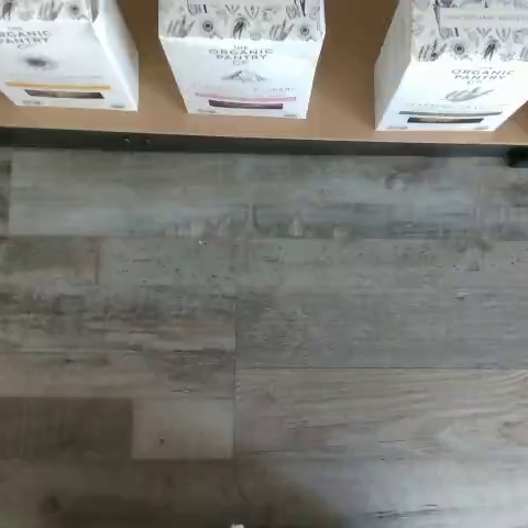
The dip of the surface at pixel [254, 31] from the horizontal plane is 14°.
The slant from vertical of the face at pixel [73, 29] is 2°.
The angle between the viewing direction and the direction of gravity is 7°.
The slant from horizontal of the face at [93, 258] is 0°.
